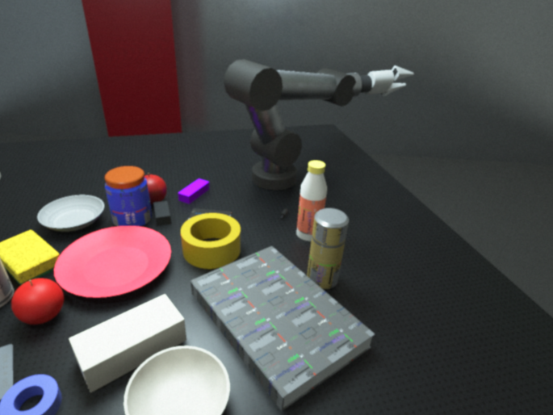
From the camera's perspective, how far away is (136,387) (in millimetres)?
454

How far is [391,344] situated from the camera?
0.557m

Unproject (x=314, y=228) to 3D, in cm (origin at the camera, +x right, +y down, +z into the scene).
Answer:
(5.9, 3.2, 59.8)

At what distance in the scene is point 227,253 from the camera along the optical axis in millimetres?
671

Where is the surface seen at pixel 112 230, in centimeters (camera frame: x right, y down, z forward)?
(-31.7, 4.4, 71.9)

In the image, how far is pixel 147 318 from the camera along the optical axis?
513 mm

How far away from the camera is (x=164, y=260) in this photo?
65.5cm

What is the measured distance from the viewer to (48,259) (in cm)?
62.9

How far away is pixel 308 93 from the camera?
93.3cm

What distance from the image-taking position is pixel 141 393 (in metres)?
0.455

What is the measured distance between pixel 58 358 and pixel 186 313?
0.591ft

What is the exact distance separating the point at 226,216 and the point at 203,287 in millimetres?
178

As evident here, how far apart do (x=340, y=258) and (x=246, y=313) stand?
176mm

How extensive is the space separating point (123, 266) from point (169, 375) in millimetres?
245

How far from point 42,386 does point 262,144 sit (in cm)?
62.7

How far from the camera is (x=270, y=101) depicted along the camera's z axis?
0.789 m

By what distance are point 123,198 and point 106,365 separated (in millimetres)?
342

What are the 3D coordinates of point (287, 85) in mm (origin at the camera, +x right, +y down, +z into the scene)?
(25, -272, 847)
